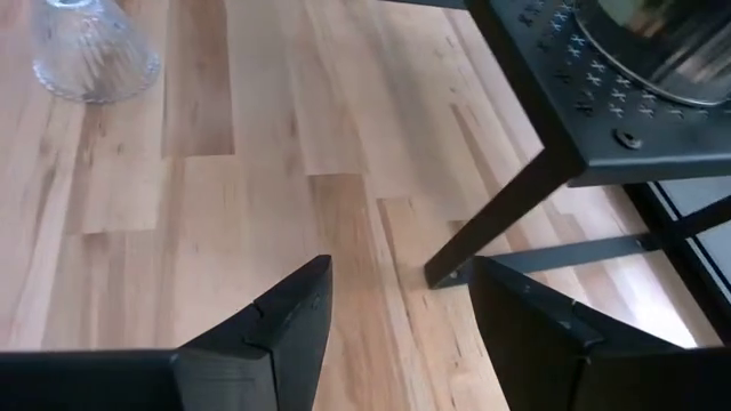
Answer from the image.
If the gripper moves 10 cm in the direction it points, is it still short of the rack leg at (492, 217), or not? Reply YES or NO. NO
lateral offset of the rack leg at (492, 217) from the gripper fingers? 4.3 cm right
